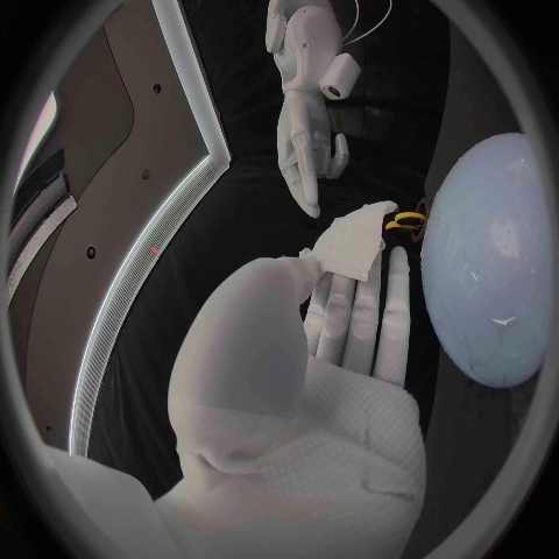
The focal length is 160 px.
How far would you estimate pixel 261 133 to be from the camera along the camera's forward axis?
3.566ft

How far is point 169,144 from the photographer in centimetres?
90.5

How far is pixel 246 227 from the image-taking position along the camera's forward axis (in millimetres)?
965

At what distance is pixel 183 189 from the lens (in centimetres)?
112.0

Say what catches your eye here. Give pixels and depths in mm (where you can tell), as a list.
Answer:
- yellow-handled scissors (407, 220): 256 mm
- mask (352, 241)
- balloon (488, 274)

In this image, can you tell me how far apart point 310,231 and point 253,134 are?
3.070ft

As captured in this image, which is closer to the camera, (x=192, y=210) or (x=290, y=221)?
(x=290, y=221)

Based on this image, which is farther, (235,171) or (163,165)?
(235,171)

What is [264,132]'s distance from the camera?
106.6 cm

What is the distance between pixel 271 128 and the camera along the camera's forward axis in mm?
1016

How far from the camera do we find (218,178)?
1357 mm

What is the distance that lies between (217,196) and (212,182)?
22.6cm

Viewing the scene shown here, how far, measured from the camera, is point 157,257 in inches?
42.91

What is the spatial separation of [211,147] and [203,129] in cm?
16.0

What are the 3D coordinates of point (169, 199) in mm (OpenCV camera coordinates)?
(-931, -540, 1046)

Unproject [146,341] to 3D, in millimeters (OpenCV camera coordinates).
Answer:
(-910, 328, 796)

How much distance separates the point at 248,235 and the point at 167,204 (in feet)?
2.653
